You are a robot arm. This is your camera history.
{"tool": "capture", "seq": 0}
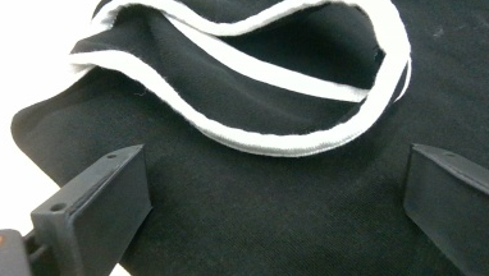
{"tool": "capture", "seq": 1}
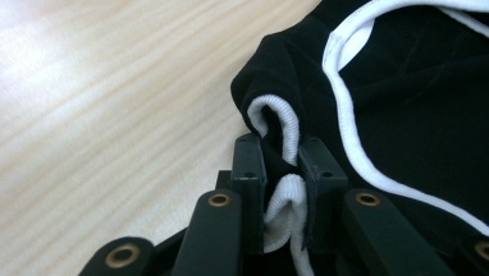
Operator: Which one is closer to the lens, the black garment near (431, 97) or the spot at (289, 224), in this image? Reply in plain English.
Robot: The nearer to the camera, of the black garment near (431, 97) and the spot at (289, 224), is the spot at (289, 224).
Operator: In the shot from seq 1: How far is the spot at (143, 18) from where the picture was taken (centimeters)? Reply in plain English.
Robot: The depth of the spot at (143, 18) is 18.7 cm.
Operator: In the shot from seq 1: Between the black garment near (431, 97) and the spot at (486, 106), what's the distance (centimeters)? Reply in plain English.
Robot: The straight-line distance between the black garment near (431, 97) and the spot at (486, 106) is 3.6 cm.
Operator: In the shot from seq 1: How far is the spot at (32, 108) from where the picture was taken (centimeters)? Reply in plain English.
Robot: Relative to the camera, the spot at (32, 108) sits at a depth of 15.1 cm.
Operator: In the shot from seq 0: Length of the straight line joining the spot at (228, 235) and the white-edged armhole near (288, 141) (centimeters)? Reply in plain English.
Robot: The spot at (228, 235) and the white-edged armhole near (288, 141) sit about 3.7 cm from each other.
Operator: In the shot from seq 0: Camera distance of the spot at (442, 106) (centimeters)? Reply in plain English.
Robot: From the look of it, the spot at (442, 106) is 11.3 cm from the camera.
